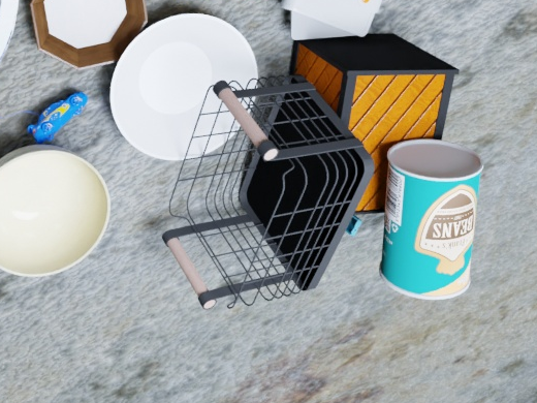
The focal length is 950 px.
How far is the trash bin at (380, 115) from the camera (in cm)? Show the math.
Endpoints: (374, 33), (374, 211)
Actual size ≈ 20.8 cm
Apparent size = 211 - 33 = 178 px
Distance = focal length * actual size / apparent size = 950 * 20.8 / 178 = 111.0 cm
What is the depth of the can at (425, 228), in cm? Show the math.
Endpoints: (437, 140), (426, 299)
Actual size ≈ 17.4 cm
Apparent size = sqrt((437 - 426)^2 + (299 - 140)^2) = 159 px
Distance = focal length * actual size / apparent size = 950 * 17.4 / 159 = 104.0 cm
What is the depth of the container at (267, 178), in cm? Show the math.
Endpoints: (267, 77), (267, 299)
Actual size ≈ 24.5 cm
Apparent size = 299 - 77 = 222 px
Distance = focal length * actual size / apparent size = 950 * 24.5 / 222 = 104.8 cm
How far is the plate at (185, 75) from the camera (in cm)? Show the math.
Endpoints: (112, 76), (258, 76)
Actual size ≈ 16.7 cm
Apparent size = 258 - 112 = 146 px
Distance = focal length * actual size / apparent size = 950 * 16.7 / 146 = 108.7 cm
